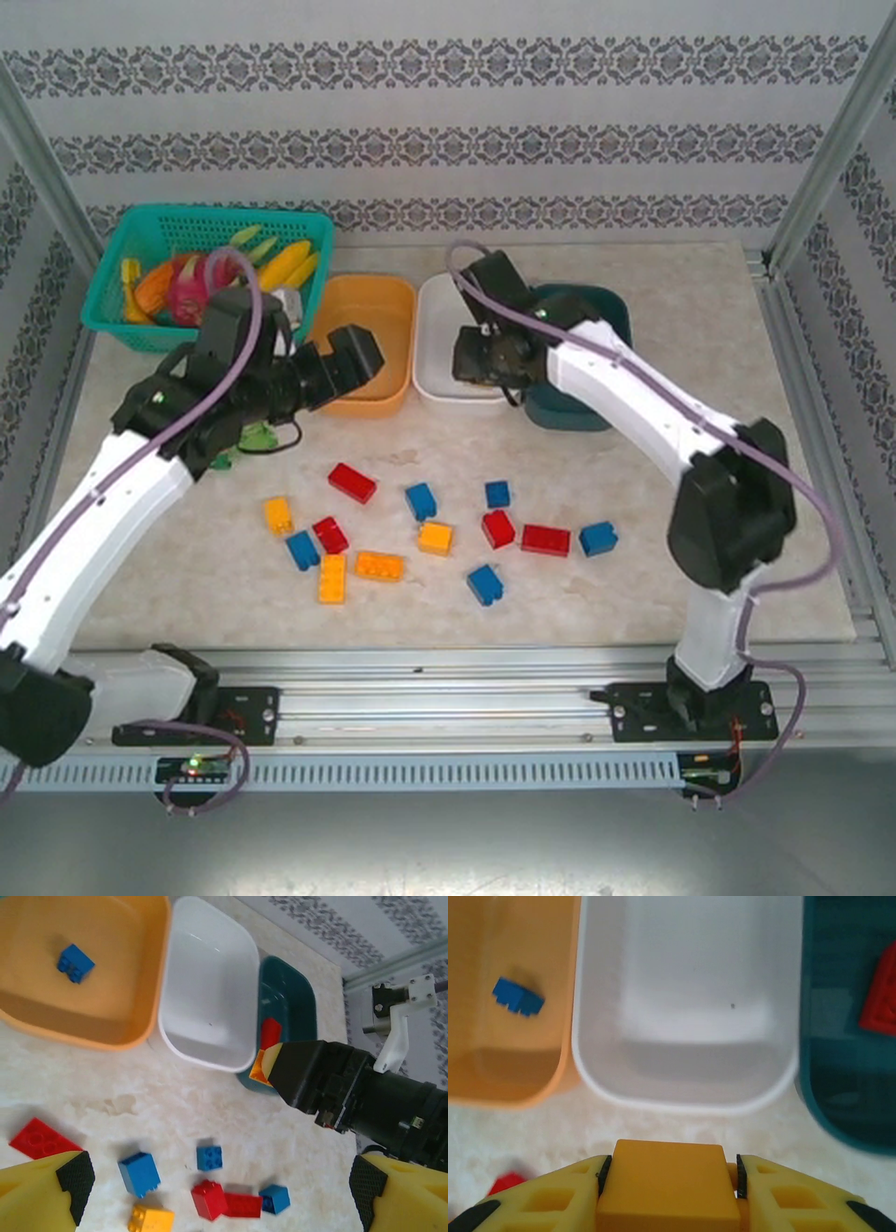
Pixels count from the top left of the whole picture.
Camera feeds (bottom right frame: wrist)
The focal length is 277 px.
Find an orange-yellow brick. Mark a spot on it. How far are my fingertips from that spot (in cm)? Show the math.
Where the fingertips would meet: pixel (674, 1170), depth: about 9.3 cm
Orange-yellow brick: pixel (668, 1176), depth: about 8.4 cm
Ahead = object depth - fingertip depth = 8.4 - 9.3 = -0.9 cm
Right of the fingertips: about -0.2 cm
Down from the fingertips: about -0.2 cm
Distance = sqrt(ahead^2 + right^2 + down^2) = sqrt((-0.9)^2 + (-0.2)^2 + (-0.2)^2) = 0.9 cm
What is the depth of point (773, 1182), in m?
0.071
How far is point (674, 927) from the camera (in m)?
0.261
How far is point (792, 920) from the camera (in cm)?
18.9
